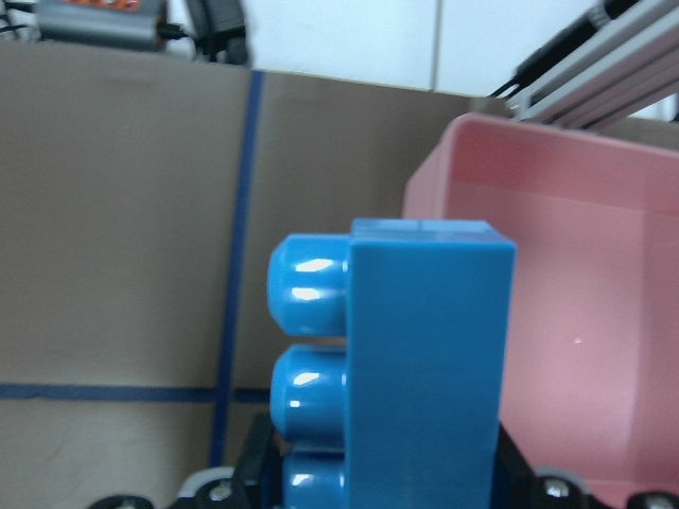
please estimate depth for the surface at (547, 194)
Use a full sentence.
The estimated depth of the surface at (547, 194) from the camera is 398 millimeters.
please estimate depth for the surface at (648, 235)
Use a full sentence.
The estimated depth of the surface at (648, 235) from the camera is 411 millimeters.
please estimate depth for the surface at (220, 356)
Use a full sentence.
The estimated depth of the surface at (220, 356) from the camera is 353 millimeters.
